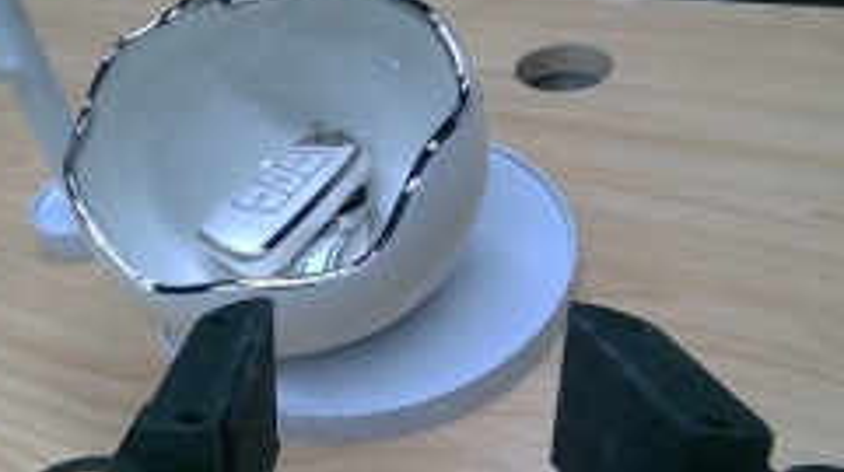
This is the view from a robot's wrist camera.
Prompt: After mirroring the image left-to-right, is the white stand located at column 40, row 96 on the right or left side?
Response: Right

Prompt: To photograph it on a seamless paper sweep, which of the white bowl located at column 292, row 47 or the white key fob would need the shorter sheet?
Response: The white key fob

Prompt: Which would need a bigger patch of clear table to be put down, the white key fob or the white bowl located at column 292, row 47?
Response: The white bowl

Prompt: If someone looks at this photo as it is, which side, left or right, should they search for the white key fob?
Response: Left

